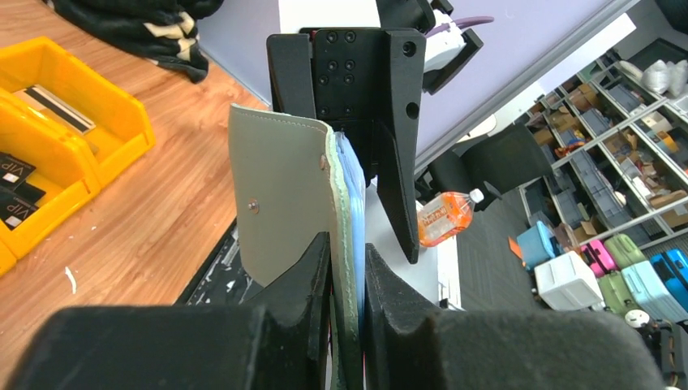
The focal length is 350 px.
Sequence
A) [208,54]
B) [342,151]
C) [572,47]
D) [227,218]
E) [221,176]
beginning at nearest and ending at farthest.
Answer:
[342,151] < [227,218] < [221,176] < [572,47] < [208,54]

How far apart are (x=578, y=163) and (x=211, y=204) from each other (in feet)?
16.30

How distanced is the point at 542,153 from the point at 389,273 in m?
2.73

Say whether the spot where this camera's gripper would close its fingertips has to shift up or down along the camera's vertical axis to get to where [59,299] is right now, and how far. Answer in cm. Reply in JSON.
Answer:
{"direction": "down", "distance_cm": 9.2}

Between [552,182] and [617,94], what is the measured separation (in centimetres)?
155.4

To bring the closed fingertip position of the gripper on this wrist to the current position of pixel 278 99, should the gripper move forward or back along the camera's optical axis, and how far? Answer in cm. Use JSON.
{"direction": "forward", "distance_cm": 3.3}

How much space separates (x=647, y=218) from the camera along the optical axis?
11.596 ft

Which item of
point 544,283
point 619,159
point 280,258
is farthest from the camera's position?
point 619,159

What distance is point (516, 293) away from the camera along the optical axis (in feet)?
10.30

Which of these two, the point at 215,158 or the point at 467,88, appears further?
the point at 467,88

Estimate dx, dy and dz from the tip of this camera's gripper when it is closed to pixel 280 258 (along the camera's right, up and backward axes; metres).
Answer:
(-0.035, -0.012, -0.029)

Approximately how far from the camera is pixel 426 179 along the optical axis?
9.004 ft

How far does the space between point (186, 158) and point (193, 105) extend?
0.456ft

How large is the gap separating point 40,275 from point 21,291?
21mm

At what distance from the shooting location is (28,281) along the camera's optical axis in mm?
372

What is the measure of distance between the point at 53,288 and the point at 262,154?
0.38m

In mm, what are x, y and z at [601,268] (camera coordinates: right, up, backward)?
(2450, -679, -3376)

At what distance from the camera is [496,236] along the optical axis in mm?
3560

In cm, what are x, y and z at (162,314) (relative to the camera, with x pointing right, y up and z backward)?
(-1.8, -1.1, -3.3)

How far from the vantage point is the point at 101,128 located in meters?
0.52

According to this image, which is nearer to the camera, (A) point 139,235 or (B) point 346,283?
(B) point 346,283

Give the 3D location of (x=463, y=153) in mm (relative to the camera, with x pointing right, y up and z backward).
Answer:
(921, 369, -2841)

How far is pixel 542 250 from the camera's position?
140.32 inches

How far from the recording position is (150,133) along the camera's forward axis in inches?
20.63

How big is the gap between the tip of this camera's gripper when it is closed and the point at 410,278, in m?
0.72

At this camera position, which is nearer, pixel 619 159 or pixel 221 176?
pixel 221 176

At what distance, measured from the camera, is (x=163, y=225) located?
19.90 inches
